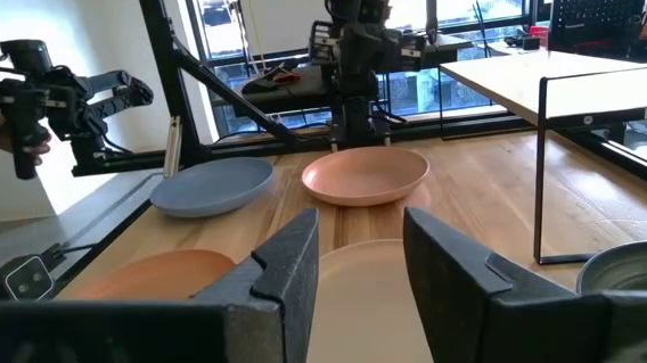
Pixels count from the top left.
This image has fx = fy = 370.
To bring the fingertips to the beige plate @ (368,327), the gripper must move 2.4 centimeters to the right, 19.1 centimeters down and 14.9 centimeters forward.
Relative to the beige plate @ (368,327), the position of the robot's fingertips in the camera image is higher.
